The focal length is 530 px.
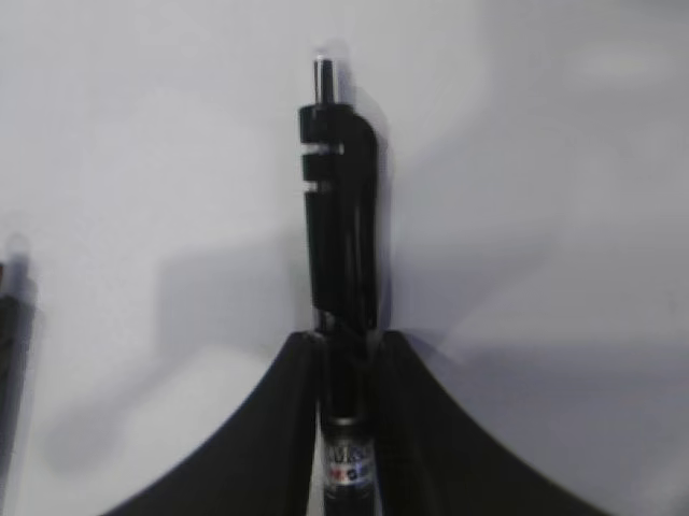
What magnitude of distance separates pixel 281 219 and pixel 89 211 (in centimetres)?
4.2

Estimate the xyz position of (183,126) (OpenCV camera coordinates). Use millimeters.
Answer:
(-35, -24, 114)

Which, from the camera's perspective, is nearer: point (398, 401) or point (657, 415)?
point (398, 401)

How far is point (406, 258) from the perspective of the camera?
0.117 meters

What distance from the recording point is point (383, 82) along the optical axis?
0.367 ft

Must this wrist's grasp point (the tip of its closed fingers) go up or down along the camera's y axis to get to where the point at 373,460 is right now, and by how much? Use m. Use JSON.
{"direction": "down", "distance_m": 0.021}

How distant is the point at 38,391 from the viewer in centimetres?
12.4

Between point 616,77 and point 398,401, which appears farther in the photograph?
point 616,77

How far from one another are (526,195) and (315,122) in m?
0.048

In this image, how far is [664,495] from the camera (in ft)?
0.408

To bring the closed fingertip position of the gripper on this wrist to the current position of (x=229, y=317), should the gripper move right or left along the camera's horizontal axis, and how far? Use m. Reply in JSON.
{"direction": "left", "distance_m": 0.025}

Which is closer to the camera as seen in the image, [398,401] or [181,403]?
[398,401]

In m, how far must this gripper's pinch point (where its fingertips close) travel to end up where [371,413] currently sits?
0.017

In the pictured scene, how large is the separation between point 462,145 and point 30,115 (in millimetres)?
93

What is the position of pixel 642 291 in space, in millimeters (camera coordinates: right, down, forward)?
(65, 12, 117)

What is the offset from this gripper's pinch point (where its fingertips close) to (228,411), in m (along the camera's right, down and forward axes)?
(-0.026, 0.015, 0.002)

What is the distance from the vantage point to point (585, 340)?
11.9 cm

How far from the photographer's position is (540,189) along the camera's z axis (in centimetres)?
11.4

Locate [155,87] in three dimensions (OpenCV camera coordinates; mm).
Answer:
(-41, -32, 113)

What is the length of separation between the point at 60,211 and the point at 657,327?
134 mm

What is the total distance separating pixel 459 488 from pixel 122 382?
8.8 centimetres

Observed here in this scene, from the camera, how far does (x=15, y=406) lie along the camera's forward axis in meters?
0.125

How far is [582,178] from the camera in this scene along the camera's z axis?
0.114 metres

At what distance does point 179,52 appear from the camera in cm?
11.2

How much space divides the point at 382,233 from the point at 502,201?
0.088 ft
